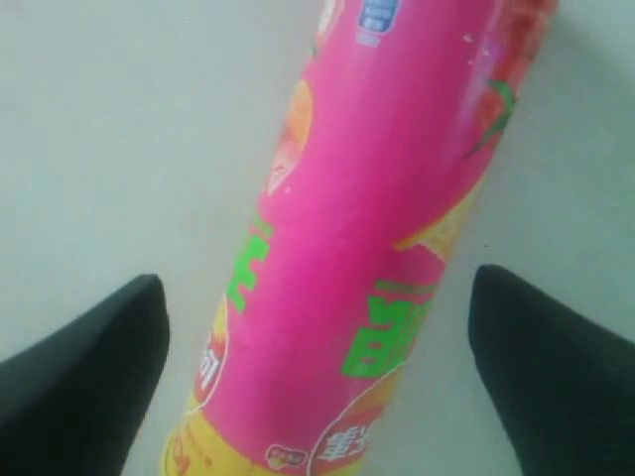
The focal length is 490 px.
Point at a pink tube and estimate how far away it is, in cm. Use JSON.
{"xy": [378, 197], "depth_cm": 11.5}
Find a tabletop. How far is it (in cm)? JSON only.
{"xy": [109, 129], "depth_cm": 19.5}
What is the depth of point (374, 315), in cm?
12.2
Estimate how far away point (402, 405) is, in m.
0.193
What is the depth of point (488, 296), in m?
0.114
